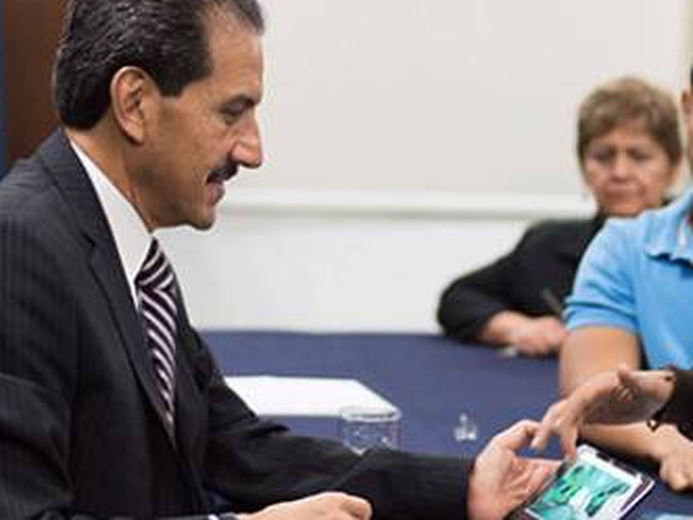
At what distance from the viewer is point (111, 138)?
2549 millimetres

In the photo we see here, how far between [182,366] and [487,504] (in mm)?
478

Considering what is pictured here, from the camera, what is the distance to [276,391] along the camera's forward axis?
12.7ft

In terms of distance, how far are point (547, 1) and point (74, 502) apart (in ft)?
15.4

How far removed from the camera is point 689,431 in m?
2.61

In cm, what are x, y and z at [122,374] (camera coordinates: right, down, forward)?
(-28, 15, 239)

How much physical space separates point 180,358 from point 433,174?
4.21 metres

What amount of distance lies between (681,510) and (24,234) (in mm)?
1118

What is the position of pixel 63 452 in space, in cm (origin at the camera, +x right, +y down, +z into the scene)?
(-34, 23, 229)

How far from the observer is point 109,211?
2.53 m

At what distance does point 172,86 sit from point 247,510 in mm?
694

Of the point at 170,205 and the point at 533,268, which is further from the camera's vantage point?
the point at 533,268

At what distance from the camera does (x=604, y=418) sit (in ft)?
8.84

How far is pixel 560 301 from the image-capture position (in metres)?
4.96

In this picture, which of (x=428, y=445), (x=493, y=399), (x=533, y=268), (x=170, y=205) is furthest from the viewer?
(x=533, y=268)

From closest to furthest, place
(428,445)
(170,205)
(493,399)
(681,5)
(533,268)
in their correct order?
(170,205), (428,445), (493,399), (533,268), (681,5)

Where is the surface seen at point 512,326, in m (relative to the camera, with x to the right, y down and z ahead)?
(0.42, 0.17, 4.73)

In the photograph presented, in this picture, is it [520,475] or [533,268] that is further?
[533,268]

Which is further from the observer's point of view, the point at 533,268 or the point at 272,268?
the point at 272,268

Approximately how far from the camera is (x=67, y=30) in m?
2.56

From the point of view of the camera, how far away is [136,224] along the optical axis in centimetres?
256

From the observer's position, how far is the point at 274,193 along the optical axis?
6836 mm

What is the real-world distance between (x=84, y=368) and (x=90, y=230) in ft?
0.64
